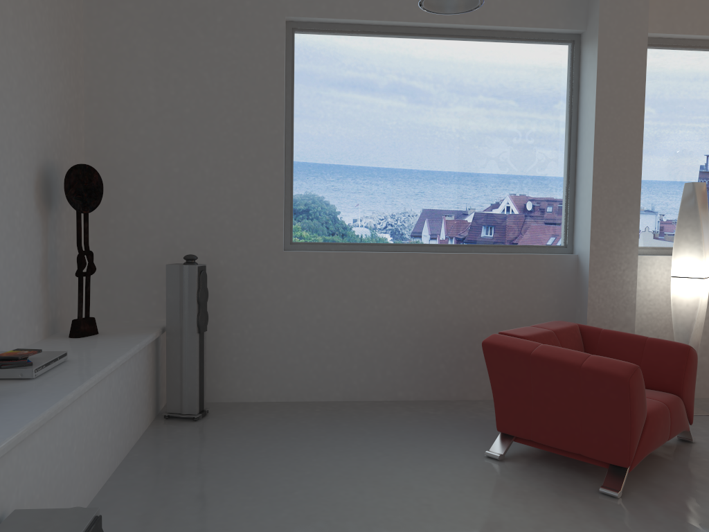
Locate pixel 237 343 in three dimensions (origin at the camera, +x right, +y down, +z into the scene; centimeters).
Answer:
(-92, 61, 484)

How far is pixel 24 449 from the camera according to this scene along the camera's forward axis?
233 centimetres

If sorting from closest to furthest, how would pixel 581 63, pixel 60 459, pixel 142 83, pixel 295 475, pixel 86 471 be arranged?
pixel 60 459
pixel 86 471
pixel 295 475
pixel 142 83
pixel 581 63

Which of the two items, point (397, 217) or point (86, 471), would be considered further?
point (397, 217)

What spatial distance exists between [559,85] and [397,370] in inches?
106

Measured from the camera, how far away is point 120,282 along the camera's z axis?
473 cm

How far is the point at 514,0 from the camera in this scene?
4854mm

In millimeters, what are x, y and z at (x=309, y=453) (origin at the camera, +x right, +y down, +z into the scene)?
(-275, 1155, 3787)

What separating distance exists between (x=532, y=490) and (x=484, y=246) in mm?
2245

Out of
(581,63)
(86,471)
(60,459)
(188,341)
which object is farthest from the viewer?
(581,63)

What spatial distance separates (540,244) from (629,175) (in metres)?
0.86

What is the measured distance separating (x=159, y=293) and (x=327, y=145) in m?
1.76

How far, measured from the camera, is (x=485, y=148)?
504 cm

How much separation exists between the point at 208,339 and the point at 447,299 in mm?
1929

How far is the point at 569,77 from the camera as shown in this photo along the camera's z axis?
199 inches

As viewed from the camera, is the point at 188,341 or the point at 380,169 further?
the point at 380,169

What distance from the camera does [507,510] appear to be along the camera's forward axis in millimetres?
3061

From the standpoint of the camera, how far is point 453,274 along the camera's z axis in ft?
16.2

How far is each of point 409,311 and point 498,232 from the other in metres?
1.00

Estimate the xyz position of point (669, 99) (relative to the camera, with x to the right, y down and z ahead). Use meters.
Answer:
(2.64, -1.40, 5.15)

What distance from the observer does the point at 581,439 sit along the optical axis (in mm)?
3452

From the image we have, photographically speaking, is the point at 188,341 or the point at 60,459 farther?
the point at 188,341

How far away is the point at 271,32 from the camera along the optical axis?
471 cm
